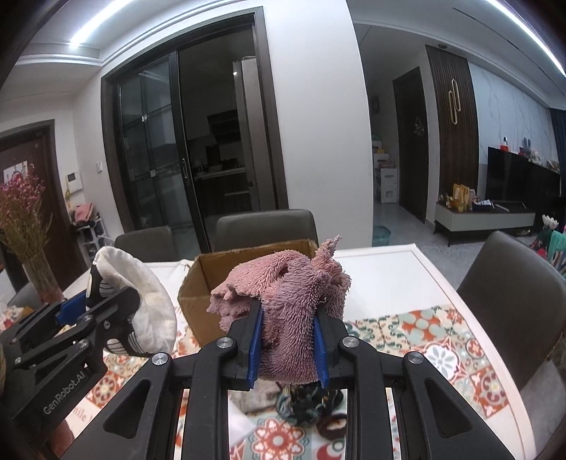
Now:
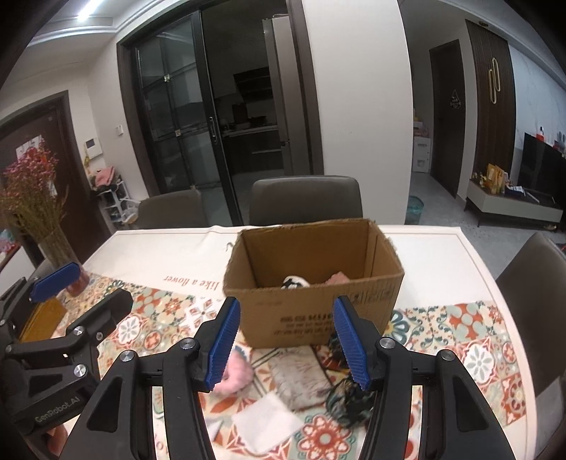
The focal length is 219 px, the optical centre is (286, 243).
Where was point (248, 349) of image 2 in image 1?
hidden
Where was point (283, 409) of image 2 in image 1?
[235, 411]
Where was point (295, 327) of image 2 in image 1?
hidden
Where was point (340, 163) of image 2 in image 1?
[305, 200]
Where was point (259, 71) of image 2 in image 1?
[231, 113]
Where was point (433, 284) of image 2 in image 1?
[384, 296]
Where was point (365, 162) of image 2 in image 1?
[328, 197]
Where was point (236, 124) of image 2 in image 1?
[209, 166]
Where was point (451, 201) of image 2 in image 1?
[420, 227]
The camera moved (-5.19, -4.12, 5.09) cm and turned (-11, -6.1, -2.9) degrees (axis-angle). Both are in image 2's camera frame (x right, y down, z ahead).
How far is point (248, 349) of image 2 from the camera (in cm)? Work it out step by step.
Same point in image 1: hidden, so can't triangulate
Estimated depth ≈ 34.6 cm
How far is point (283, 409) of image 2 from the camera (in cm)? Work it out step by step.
Same point in image 1: (235, 411)
Lens distortion: too large to triangulate
Estimated depth ≈ 25.0 cm
